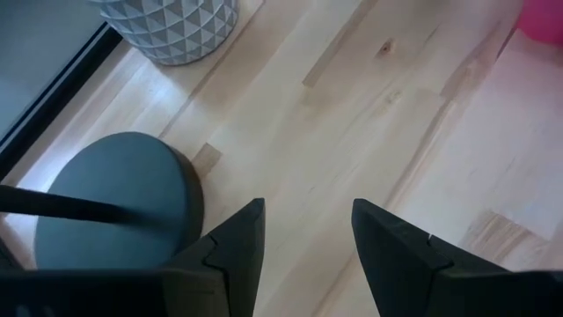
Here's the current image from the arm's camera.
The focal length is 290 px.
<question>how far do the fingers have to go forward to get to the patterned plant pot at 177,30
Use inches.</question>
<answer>7.3 in.</answer>
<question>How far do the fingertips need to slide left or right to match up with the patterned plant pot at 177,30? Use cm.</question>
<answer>10.8 cm left.</answer>
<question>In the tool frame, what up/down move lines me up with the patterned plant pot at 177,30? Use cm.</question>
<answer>7.9 cm up.</answer>
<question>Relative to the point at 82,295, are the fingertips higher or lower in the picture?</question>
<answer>Higher.</answer>
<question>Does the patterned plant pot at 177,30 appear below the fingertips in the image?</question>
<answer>No.</answer>
